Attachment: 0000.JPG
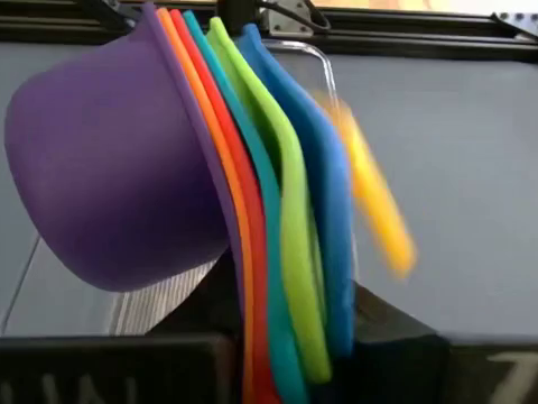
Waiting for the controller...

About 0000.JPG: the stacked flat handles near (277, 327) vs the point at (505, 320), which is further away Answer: point at (505, 320)
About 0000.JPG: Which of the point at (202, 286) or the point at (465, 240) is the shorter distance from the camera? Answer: point at (202, 286)
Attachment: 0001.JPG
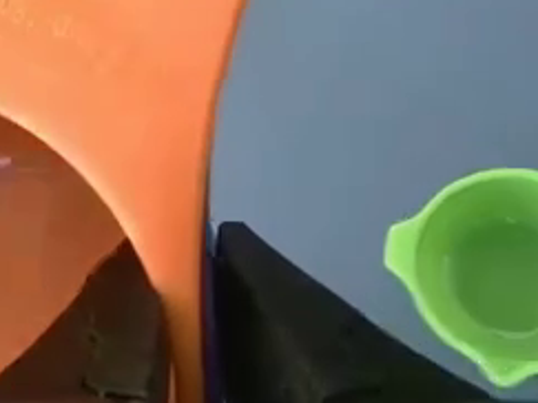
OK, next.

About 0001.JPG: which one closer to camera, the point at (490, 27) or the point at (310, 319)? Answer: point at (310, 319)
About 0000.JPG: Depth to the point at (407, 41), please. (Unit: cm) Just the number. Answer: 42.3
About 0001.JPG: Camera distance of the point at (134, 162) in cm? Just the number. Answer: 8.2
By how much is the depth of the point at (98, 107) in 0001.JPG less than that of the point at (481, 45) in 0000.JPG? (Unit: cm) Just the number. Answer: 34.4
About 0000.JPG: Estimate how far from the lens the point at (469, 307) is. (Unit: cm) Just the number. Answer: 26.5
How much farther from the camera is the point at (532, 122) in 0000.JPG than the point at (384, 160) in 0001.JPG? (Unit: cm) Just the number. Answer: 7.2
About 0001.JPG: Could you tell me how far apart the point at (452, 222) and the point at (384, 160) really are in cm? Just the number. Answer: 4.8
